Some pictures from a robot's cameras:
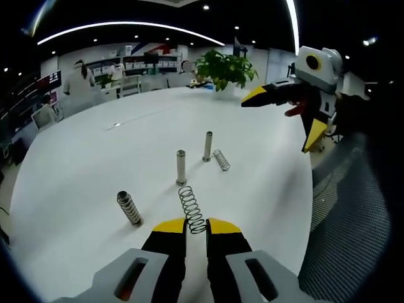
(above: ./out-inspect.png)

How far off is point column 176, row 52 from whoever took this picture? 5111 mm
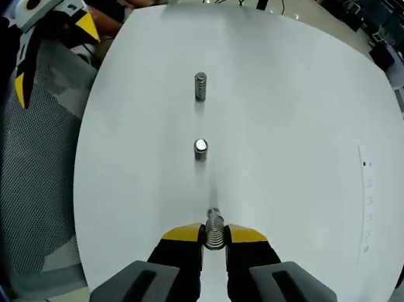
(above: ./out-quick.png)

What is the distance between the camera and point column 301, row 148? 235 mm
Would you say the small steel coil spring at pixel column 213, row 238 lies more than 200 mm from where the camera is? nope
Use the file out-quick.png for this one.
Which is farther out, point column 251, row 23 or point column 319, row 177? point column 251, row 23
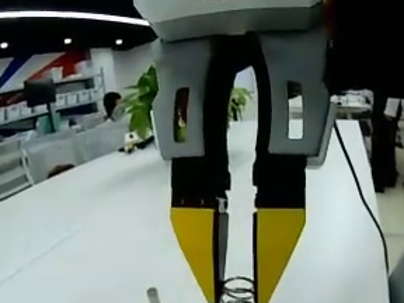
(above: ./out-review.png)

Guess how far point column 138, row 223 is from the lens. 576 mm
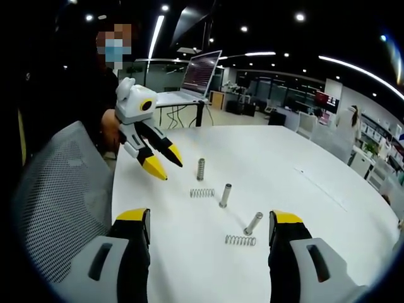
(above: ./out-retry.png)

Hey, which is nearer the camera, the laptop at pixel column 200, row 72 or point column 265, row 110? the laptop at pixel column 200, row 72
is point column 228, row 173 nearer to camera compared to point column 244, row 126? yep
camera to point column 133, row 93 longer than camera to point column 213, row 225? nope
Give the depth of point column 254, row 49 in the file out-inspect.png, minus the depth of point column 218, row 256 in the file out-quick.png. 4150 mm
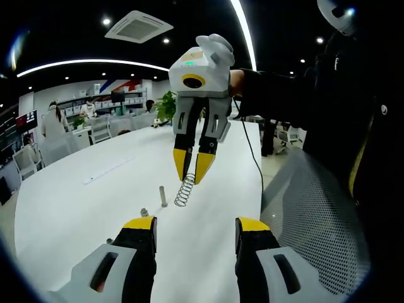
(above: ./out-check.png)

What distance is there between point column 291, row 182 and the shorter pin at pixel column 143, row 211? 320 mm
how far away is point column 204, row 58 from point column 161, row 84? 7246 mm
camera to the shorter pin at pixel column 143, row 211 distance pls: 225 mm
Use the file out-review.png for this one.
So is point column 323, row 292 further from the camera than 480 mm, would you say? nope
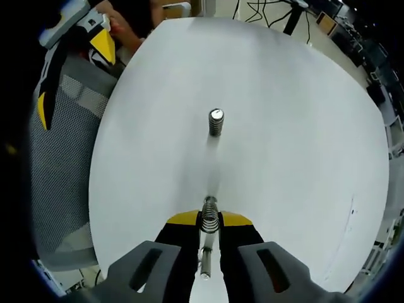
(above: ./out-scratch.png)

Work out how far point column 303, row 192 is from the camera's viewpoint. 164 mm
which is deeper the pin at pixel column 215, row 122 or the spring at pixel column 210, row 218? the pin
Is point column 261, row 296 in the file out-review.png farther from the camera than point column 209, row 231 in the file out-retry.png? nope
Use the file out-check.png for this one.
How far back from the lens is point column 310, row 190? 174 mm
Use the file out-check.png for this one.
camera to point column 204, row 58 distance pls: 117 mm
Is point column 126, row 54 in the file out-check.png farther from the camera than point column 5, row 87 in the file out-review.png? nope
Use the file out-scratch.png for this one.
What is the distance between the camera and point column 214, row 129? 152 mm
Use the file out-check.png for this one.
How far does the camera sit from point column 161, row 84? 6030 mm
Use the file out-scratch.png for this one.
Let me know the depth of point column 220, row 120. 126 mm
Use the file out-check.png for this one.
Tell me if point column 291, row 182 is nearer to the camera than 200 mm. nope
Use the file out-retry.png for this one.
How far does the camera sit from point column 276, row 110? 4234 mm
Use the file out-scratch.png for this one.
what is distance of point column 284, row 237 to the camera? 154 mm
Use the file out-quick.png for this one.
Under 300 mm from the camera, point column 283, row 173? yep
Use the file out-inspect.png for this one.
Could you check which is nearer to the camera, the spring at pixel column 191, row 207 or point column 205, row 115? the spring at pixel column 191, row 207
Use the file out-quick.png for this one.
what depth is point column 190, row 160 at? 226 mm
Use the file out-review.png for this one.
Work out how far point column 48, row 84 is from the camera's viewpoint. 3776 mm
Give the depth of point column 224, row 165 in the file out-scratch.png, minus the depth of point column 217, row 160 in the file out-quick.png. -54 mm
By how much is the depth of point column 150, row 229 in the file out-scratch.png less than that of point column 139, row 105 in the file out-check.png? 5312 mm
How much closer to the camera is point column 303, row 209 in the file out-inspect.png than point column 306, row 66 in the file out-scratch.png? 35 mm
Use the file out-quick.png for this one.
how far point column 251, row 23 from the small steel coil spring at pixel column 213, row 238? 463 mm
